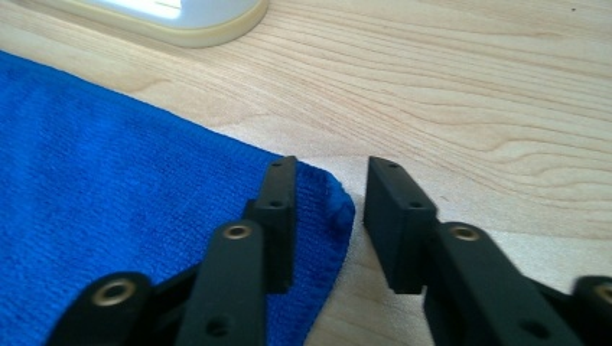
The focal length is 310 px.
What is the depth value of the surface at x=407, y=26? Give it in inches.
Around 6.2 in.
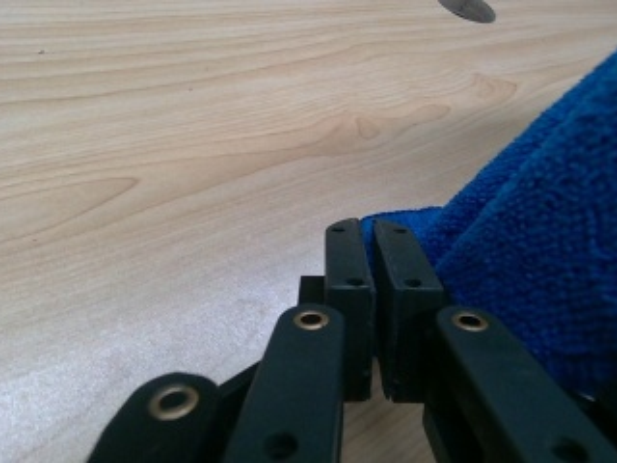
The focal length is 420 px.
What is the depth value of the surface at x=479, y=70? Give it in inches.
Around 10.2 in.
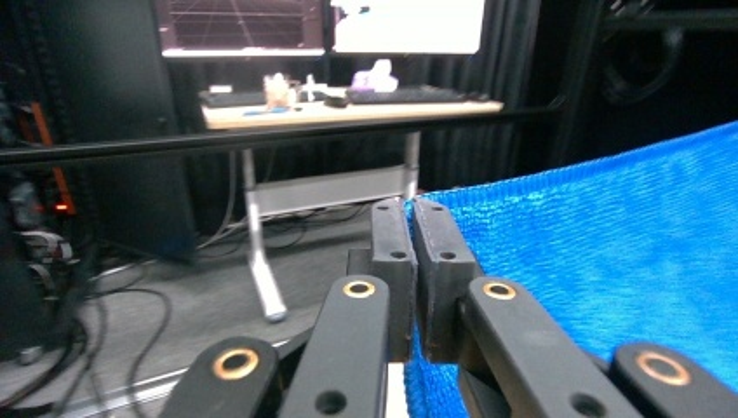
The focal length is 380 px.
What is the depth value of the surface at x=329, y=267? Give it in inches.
Around 66.8 in.
